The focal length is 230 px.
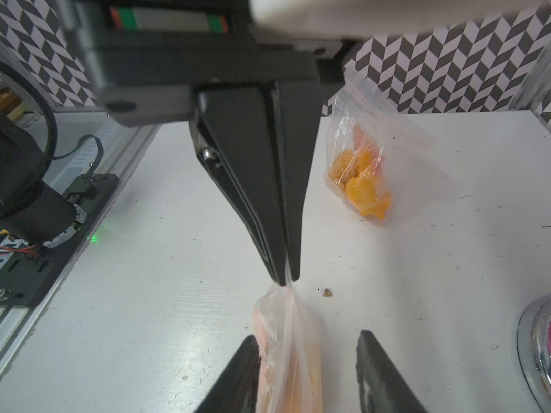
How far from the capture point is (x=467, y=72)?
1.399 ft

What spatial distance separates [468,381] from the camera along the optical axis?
7.66 inches

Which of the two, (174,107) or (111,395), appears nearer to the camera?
(174,107)

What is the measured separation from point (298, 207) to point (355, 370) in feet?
0.631

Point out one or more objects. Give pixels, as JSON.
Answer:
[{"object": "bag", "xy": [286, 357]}]

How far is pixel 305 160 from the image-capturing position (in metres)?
0.095

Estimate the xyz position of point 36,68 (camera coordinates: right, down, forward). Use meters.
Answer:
(-0.534, -0.288, 0.565)

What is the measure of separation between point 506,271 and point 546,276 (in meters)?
0.042

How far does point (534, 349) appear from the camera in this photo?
193 mm

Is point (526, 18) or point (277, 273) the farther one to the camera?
point (526, 18)

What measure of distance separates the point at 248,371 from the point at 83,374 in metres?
0.264

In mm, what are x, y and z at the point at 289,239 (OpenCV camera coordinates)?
(7, 14, 102)

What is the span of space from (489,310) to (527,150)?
1.029 feet

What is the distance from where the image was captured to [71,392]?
227 mm

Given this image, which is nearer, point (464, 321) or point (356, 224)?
point (464, 321)

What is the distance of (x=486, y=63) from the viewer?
0.412 metres

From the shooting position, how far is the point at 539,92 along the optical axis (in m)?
0.415

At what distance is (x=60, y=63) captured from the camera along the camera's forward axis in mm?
549
